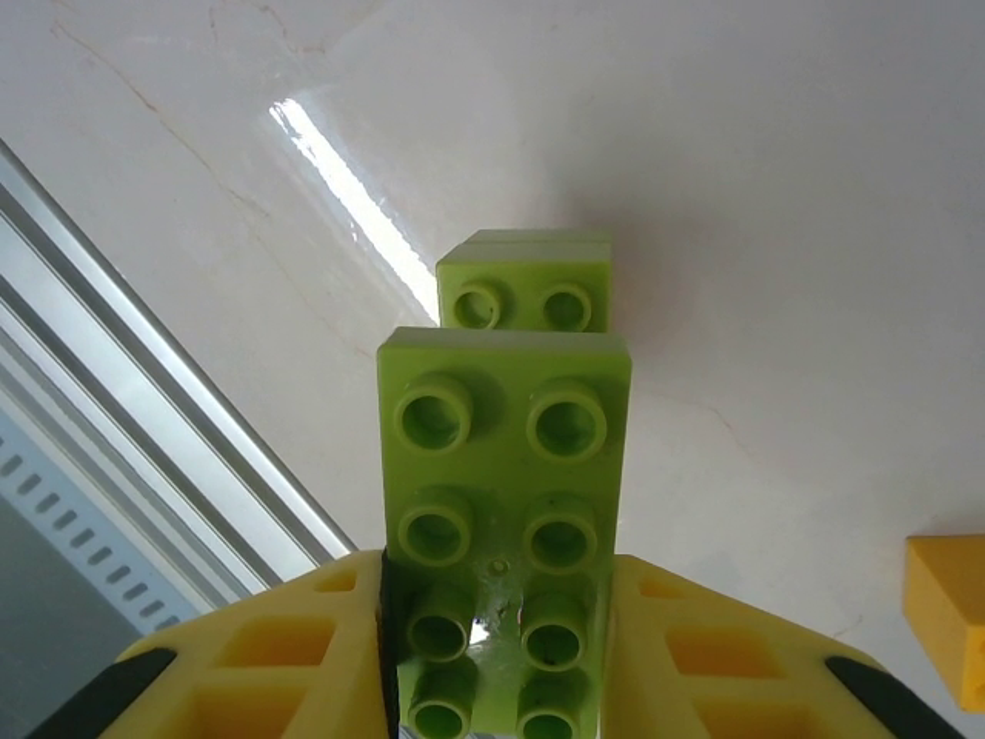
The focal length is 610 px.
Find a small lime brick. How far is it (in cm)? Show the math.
Location: (522, 284)
Opposite edges: (439, 278), (609, 283)
Apparent size = sqrt((609 - 439)^2 + (283 - 278)^2) = 170 px
Real size ≈ 3.1 cm
Distance from the camera = focal length * real size / apparent size = 610 * 3.1 / 170 = 11.1 cm
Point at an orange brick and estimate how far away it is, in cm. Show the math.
Location: (948, 608)
Opposite edges: (944, 536), (944, 681)
Apparent size = 681 - 536 = 145 px
Real size ≈ 4.2 cm
Distance from the camera = focal length * real size / apparent size = 610 * 4.2 / 145 = 17.7 cm
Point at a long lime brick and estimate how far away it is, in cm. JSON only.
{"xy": [502, 447], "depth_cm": 7.9}
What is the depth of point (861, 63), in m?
0.150
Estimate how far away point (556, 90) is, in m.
0.166
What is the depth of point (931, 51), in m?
0.147
